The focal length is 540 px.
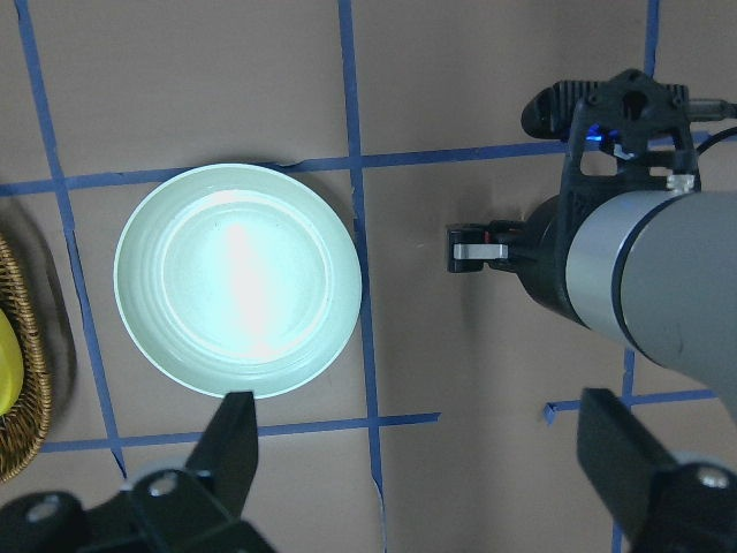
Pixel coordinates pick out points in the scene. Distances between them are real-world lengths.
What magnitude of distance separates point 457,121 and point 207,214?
21.3cm

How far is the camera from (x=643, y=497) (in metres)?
0.111

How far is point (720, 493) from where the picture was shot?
3.75 inches

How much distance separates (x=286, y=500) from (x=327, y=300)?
211 mm

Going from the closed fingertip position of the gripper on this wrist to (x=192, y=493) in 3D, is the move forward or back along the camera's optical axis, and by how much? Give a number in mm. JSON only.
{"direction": "back", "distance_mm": 61}

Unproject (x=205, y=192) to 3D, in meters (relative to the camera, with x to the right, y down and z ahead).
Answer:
(-0.135, -0.064, 0.424)

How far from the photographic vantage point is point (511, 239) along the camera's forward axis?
0.323 meters

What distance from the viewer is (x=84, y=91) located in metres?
0.412

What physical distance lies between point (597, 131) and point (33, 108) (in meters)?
0.406

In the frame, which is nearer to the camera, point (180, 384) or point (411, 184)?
point (411, 184)

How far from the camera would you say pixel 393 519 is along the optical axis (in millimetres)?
528

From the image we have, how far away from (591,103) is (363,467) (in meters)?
0.384

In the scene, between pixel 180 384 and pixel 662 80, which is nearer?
pixel 662 80

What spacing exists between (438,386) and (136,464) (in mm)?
289

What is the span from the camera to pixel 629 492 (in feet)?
0.381

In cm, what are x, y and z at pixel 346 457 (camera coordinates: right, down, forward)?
(-3.0, 17.2, 50.8)

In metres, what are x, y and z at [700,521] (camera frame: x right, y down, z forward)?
(0.053, 0.040, 0.088)

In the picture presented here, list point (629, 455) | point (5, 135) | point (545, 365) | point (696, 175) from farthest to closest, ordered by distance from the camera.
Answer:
point (545, 365) > point (5, 135) > point (696, 175) > point (629, 455)

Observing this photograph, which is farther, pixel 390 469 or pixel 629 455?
pixel 390 469

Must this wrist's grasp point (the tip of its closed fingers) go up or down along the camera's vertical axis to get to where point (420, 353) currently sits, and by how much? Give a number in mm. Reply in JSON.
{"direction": "down", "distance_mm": 31}

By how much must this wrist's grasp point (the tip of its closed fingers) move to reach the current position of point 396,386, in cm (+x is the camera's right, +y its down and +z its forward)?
(0.6, 6.3, 33.1)

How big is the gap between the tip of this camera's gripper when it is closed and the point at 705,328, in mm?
96

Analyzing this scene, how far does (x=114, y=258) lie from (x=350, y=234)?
19.7 cm

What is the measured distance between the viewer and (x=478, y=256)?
329mm

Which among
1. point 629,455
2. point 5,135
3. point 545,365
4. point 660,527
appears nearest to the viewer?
point 660,527

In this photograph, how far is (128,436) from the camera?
19.35 inches

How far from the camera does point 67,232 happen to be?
1.444 feet
